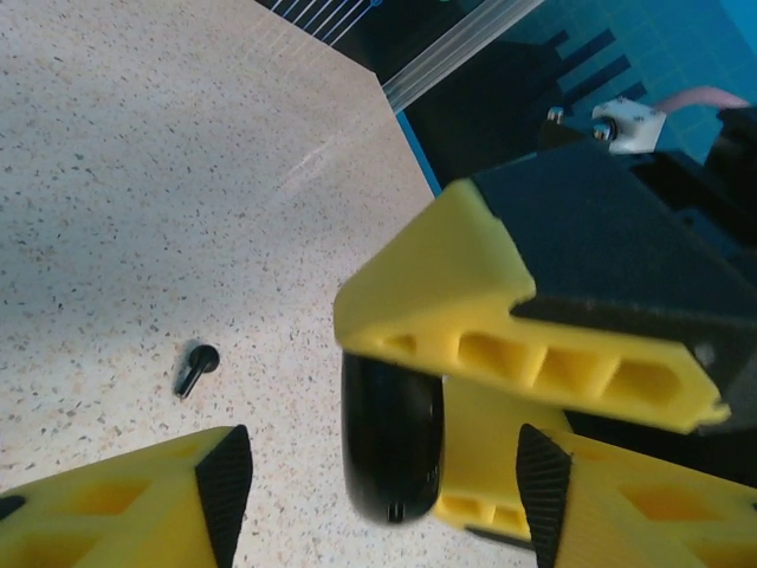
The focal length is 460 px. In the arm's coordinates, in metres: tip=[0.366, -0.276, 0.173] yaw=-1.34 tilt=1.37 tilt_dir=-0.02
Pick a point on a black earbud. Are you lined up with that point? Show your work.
Black earbud: at (195, 368)
Where the gripper would land, going straight down: (384, 452)
Error right in the picture ~ 0.023 m (as if seen from straight overhead; perspective puts the point's pixel left of the landing spot)
Error up in the picture ~ 0.097 m
Picture right, in the arm's axes = (cos(yaw), sin(yaw)) = (cos(-1.34), sin(-1.34)) = (0.229, -0.973)
Picture up, in the arm's axes = (-sin(yaw), cos(yaw)) = (0.973, 0.229)
Move = error right * picture right + error up * picture up = 0.023 * (0.229, -0.973) + 0.097 * (0.973, 0.229) = (0.100, 0.000) m
Goal = tip + move = (0.366, -0.276) + (0.100, 0.000) = (0.466, -0.276) m
Length of the move = sqrt(0.100**2 + 0.000**2) = 0.100 m
Lined up (within 0.02 m)? 0.100 >= 0.02, so no
